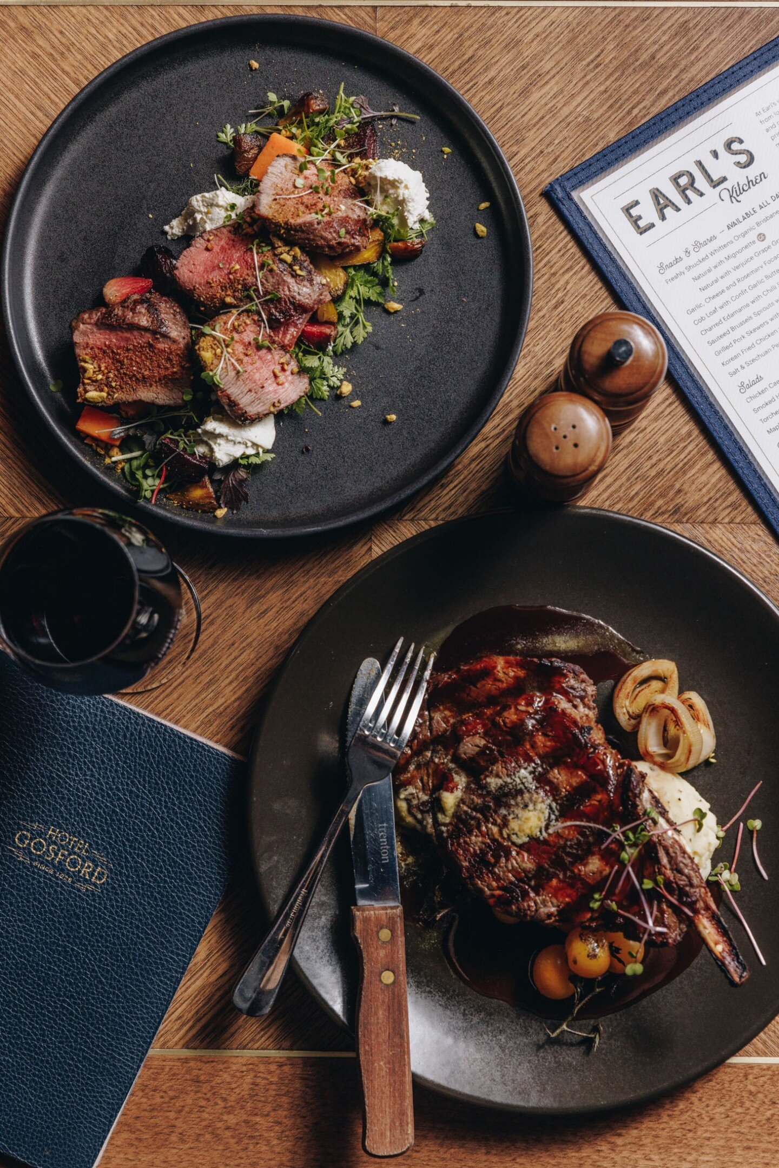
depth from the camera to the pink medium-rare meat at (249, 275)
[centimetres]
47.2 cm
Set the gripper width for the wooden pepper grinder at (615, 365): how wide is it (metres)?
0.042 m
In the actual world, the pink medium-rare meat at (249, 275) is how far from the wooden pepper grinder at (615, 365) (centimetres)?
17.2 cm
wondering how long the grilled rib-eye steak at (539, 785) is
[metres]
0.187 m
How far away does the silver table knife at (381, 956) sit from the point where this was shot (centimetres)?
46.5 cm
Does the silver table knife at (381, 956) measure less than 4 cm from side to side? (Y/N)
Y
